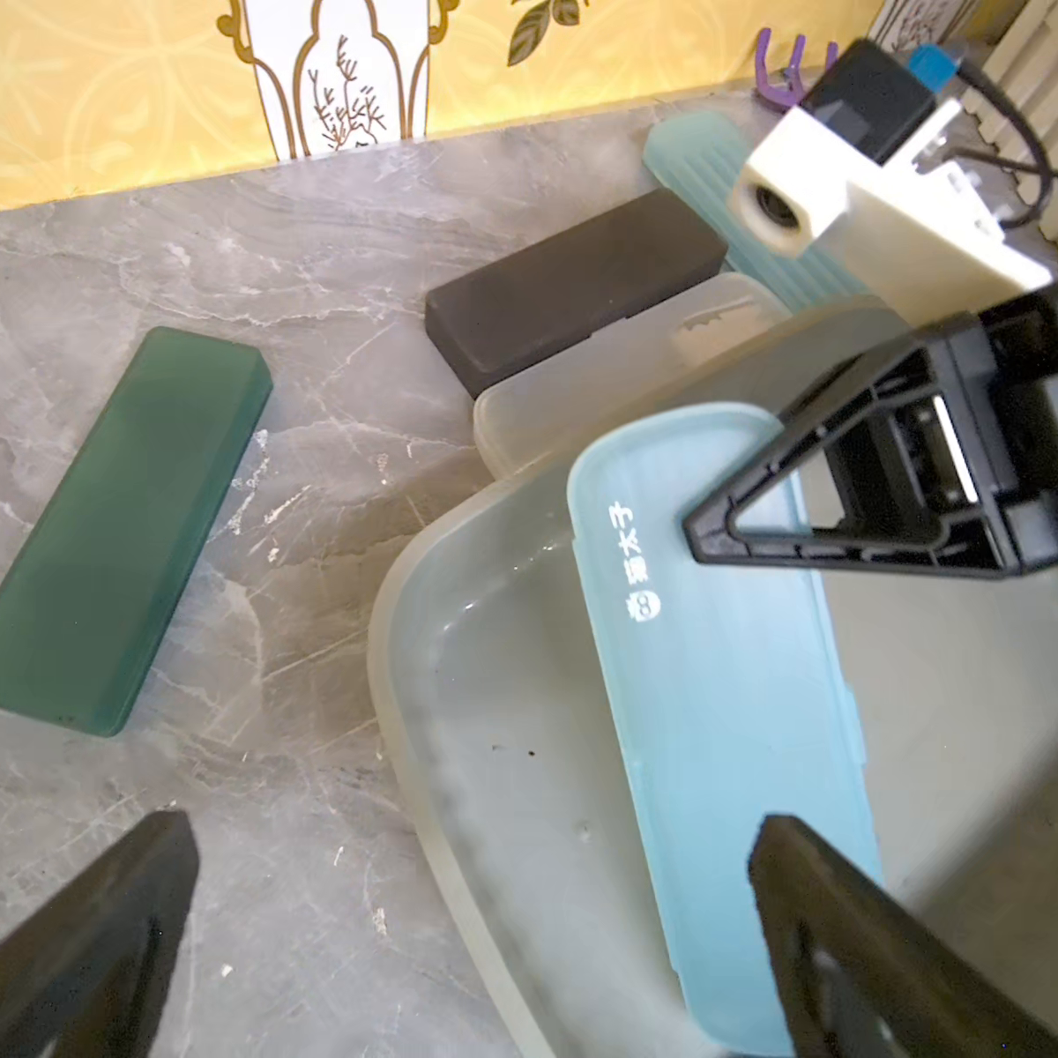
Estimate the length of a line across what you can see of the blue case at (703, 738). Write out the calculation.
Real size ≈ 7.9 cm
Opposite edges: (623, 758), (854, 703)
Apparent size = √((854 - 623)² + (758 - 703)²) = 237 px
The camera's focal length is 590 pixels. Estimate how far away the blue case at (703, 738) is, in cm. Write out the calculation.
Distance from the camera = focal length · real size / apparent size = 590 · 7.9 / 237 = 19.7 cm
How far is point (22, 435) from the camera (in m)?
0.330
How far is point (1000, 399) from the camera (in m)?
0.156
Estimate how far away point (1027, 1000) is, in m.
0.211
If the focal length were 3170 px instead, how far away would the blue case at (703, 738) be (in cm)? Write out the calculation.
Distance from the camera = focal length · real size / apparent size = 3170 · 7.9 / 237 = 105.7 cm
